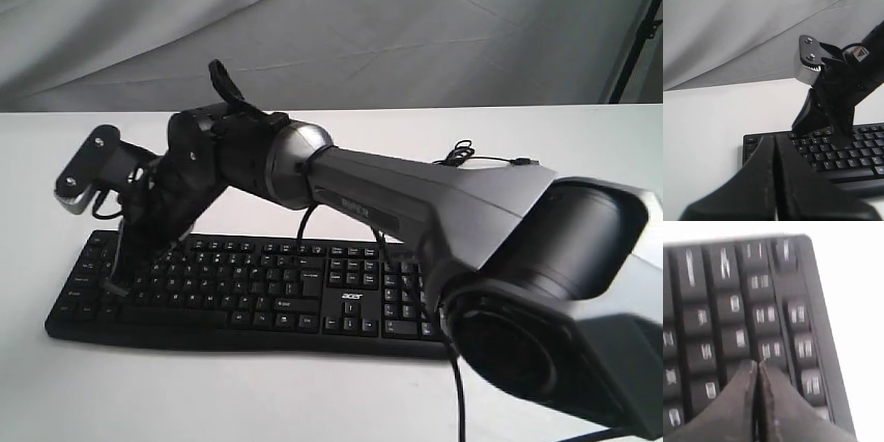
Report the depth value at the keyboard at (667, 312).
A. 6.4 in
B. 9.9 in
=> A
Report the depth value at point (707, 255).
A. 6.9 in
B. 1.8 in
C. 3.5 in
=> A
Report the depth value at point (859, 419).
A. 13.8 in
B. 2.4 in
C. 4.3 in
D. 7.7 in
=> D
Report the depth value at point (708, 346).
A. 3.2 in
B. 6.4 in
=> B
Report the depth value at point (763, 312).
A. 6.8 in
B. 13.0 in
=> A
Report the depth value at point (816, 402).
A. 6.7 in
B. 3.3 in
C. 0.8 in
D. 1.6 in
=> A
Please tell me the depth of point (865, 427) as seen from the camera.
A. 4.7 in
B. 7.7 in
=> B
Can you tell how far point (757, 282) is from the camera?
A. 11.8 in
B. 4.0 in
C. 20.1 in
D. 6.9 in
=> D
